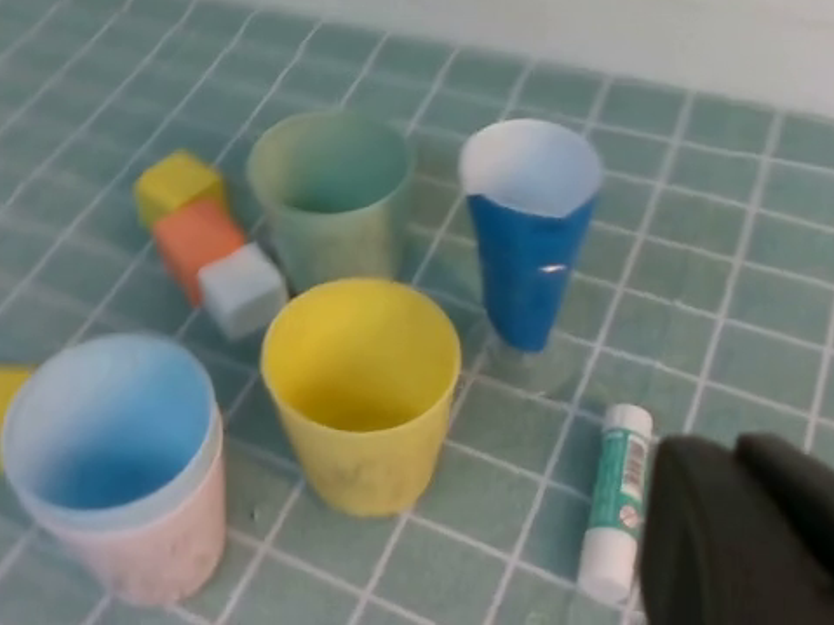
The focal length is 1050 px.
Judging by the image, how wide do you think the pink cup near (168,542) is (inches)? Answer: around 3.2 inches
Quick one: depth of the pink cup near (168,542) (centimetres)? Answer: around 38.8 centimetres
